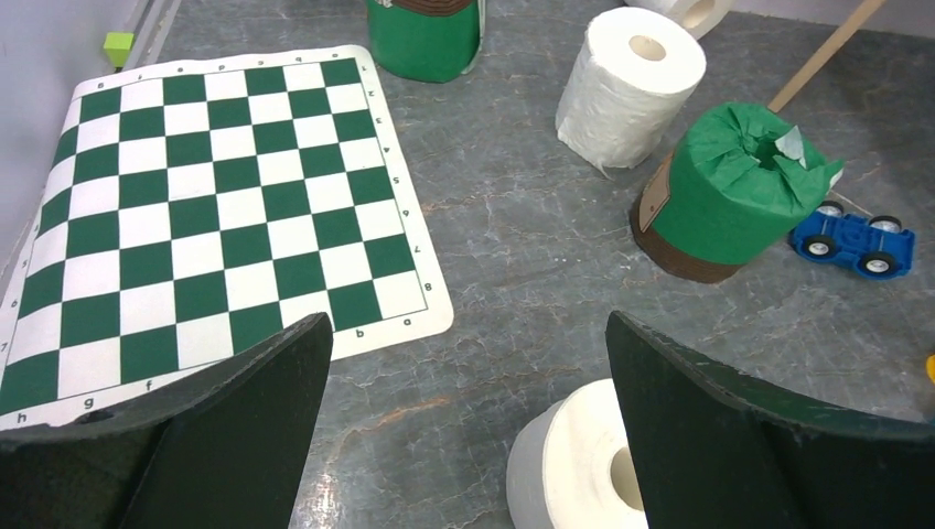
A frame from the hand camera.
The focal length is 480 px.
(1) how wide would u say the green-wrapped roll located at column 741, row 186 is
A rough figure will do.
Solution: Approximately 10 cm.
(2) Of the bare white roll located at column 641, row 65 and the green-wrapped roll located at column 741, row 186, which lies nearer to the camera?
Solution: The green-wrapped roll is closer to the camera.
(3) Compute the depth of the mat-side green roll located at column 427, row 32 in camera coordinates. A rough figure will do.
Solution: The camera is 45 cm from the mat-side green roll located at column 427, row 32.
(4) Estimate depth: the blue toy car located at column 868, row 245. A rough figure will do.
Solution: The camera is 45 cm from the blue toy car located at column 868, row 245.
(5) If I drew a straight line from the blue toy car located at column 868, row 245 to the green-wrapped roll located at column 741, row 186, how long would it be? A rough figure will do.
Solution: About 21 cm, straight-line.
